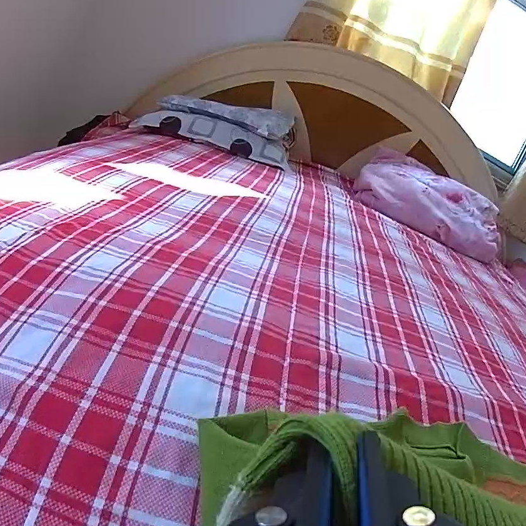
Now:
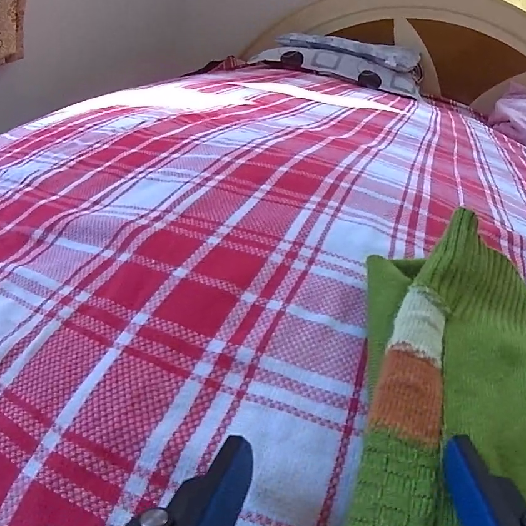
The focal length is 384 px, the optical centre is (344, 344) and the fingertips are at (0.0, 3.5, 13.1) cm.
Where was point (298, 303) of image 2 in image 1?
[148, 462]
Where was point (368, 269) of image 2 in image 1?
[199, 428]
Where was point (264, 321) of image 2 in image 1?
[127, 481]
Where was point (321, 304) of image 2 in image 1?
[165, 461]
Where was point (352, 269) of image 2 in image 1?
[187, 425]
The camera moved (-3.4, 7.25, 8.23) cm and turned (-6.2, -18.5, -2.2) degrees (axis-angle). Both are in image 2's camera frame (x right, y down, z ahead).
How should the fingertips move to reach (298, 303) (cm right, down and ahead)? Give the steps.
In image 1: (148, 462)
Lens distortion: too large to triangulate
Depth by eye ≈ 19.3 cm
Right of the camera = (x − centre x) × depth ÷ focal length = (298 − 344) × 19.3 ÷ 384 = -2.3 cm
Down from the camera = (y − centre y) × depth ÷ focal length = (303 − 344) × 19.3 ÷ 384 = -2.1 cm
Offset = (right, down, depth) − fingertips = (-2.3, -2.1, 19.3) − (0.0, 3.5, 13.1) = (-2.3, -5.6, 6.2) cm
Between the fingers? no
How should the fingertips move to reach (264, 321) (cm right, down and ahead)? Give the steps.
In image 1: (127, 481)
Lens distortion: too large to triangulate
Depth by eye ≈ 17.7 cm
Right of the camera = (x − centre x) × depth ÷ focal length = (264 − 344) × 17.7 ÷ 384 = -3.7 cm
Down from the camera = (y − centre y) × depth ÷ focal length = (321 − 344) × 17.7 ÷ 384 = -1.1 cm
Offset = (right, down, depth) − fingertips = (-3.7, -1.1, 17.7) − (0.0, 3.5, 13.1) = (-3.7, -4.6, 4.6) cm
Between the fingers? no
